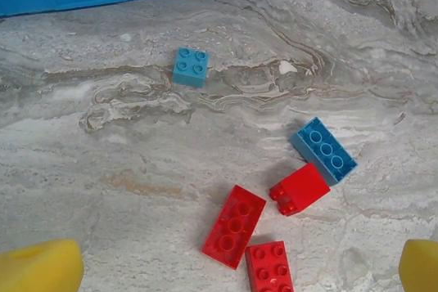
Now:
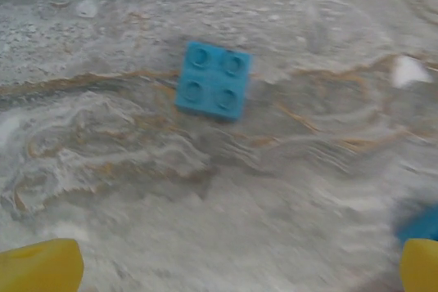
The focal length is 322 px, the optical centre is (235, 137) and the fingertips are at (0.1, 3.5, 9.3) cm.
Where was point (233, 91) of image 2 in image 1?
[201, 66]
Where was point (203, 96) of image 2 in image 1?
[187, 68]
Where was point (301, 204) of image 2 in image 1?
[238, 126]
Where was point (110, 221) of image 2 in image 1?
[139, 134]
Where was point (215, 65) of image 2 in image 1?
[192, 55]
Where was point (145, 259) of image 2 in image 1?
[157, 153]
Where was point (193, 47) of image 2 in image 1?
[181, 48]
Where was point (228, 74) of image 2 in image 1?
[198, 59]
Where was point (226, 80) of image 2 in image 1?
[198, 61]
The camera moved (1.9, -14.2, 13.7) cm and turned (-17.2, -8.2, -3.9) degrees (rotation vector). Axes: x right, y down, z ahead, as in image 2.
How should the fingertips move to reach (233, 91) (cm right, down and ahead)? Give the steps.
Match in image 1: (201, 66)
Lens distortion: small
Without the rotation = (201, 66) rotated by (17.2, 8.2, 3.9) degrees = (255, -47)
Shift in y = -47 - 91 = -138 px
Pixels from centre = -47 - 137 = -184 px
Depth = (focal length * move down - pixels from centre * move ahead) / shift = (322 * (-14.2) - (-184) * 13.7) / (-138) = (-4572.4 - (-2520.8)) / (-138) = -2051.6 / (-138) = 14.9 cm
Right of the camera = (x - centre x) * depth / focal length = (233 - 235) * 14.9 / 322 = -0.1 cm
Down from the camera = (y - centre y) * depth / focal length = (91 - 137) * 14.9 / 322 = -2.1 cm
Offset = (right, down, depth) - fingertips = (-0.1, -2.1, 14.9) - (0.1, 3.5, 9.3) = (-0.2, -5.6, 5.6) cm
Is that point where the fingertips would close? no
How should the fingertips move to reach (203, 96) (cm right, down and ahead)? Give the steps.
Match in image 1: (187, 68)
Lens distortion: small
Without the rotation = (187, 68) rotated by (17.2, 8.2, 3.9) degrees = (240, -44)
Shift in y = -44 - 96 = -140 px
Pixels from centre = -44 - 137 = -181 px
Depth = (focal length * move down - pixels from centre * move ahead) / shift = (322 * (-14.2) - (-181) * 13.7) / (-140) = (-4572.4 - (-2479.7)) / (-140) = -2092.7 / (-140) = 14.9 cm
Right of the camera = (x - centre x) * depth / focal length = (203 - 235) * 14.9 / 322 = -1.5 cm
Down from the camera = (y - centre y) * depth / focal length = (96 - 137) * 14.9 / 322 = -1.9 cm
Offset = (right, down, depth) - fingertips = (-1.5, -1.9, 14.9) - (0.1, 3.5, 9.3) = (-1.6, -5.4, 5.6) cm
Is that point where the fingertips would close? no
